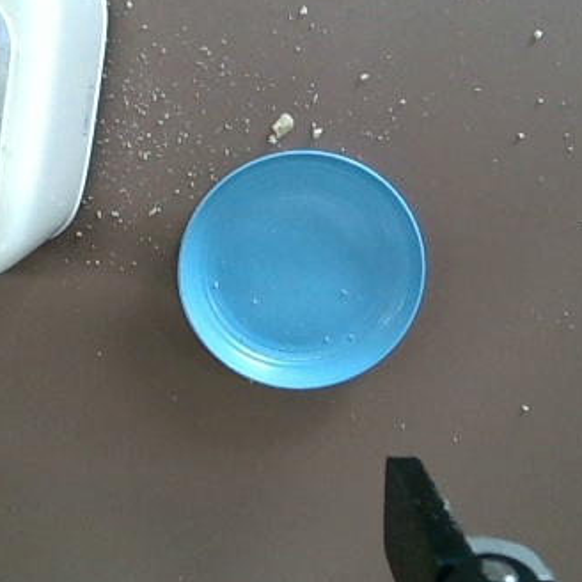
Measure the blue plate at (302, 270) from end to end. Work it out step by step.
Actual span ≈ 19.7 cm
Endpoints: (178, 269), (426, 269)
Apparent span = 426 − 178 = 248 px
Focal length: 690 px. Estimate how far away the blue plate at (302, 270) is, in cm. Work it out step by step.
Distance from the camera = focal length × actual span ÷ apparent span = 690 × 19.7 ÷ 248 = 54.8 cm
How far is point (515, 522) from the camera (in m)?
0.614
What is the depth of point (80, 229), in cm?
56.7
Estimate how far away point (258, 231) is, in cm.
55.9
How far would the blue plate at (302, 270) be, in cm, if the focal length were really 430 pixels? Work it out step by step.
Distance from the camera = focal length × actual span ÷ apparent span = 430 × 19.7 ÷ 248 = 34.2 cm
